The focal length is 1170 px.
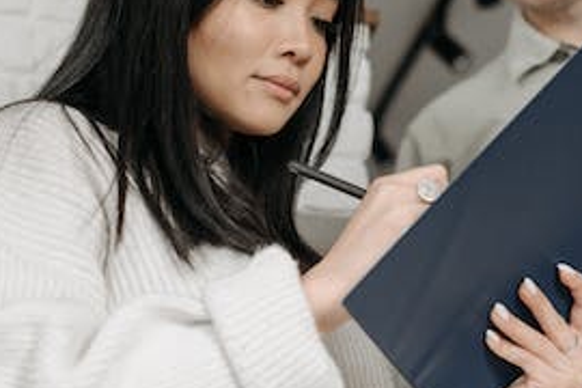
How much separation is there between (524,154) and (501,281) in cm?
11

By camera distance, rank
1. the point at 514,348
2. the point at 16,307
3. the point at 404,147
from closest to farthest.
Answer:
the point at 16,307 → the point at 514,348 → the point at 404,147

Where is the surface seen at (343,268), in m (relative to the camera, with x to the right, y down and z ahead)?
(0.04, 0.05, 0.85)

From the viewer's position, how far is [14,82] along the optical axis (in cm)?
160

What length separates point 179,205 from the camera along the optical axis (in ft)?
3.22

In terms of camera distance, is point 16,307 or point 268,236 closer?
point 16,307

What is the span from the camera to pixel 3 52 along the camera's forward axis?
1608 mm

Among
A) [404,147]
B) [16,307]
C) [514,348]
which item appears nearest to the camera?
[16,307]

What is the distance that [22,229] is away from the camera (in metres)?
0.85

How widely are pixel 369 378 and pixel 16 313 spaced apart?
36cm

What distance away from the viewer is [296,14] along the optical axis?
41.7 inches

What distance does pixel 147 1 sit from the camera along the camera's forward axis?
1026mm

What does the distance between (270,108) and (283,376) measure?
13.1 inches

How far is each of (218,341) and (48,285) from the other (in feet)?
0.40

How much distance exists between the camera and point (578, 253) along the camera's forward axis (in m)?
0.97

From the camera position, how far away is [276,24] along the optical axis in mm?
1048

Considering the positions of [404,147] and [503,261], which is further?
[404,147]

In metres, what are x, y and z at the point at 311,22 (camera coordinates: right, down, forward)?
(0.02, -0.16, 1.09)

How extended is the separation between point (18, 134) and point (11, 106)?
58 millimetres

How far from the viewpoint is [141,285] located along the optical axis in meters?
0.91

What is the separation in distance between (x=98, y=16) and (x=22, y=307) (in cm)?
34

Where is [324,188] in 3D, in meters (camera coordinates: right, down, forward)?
(0.05, -0.01, 1.64)

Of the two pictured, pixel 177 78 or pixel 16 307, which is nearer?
pixel 16 307
